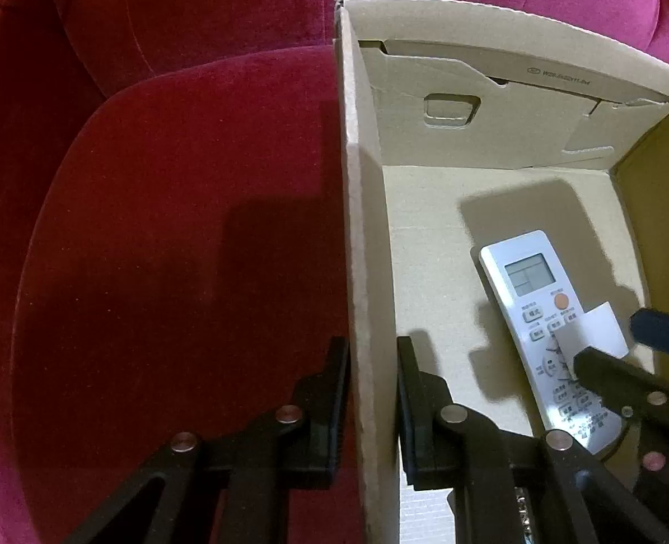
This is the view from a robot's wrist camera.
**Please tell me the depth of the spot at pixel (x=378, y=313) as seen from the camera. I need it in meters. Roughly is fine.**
0.09

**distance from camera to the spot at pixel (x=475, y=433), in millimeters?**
69

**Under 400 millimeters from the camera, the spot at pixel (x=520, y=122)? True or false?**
true

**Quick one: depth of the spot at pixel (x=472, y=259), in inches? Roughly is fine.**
7

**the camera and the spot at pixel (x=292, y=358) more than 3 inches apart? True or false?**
true

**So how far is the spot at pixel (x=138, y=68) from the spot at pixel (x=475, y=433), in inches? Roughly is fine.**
16

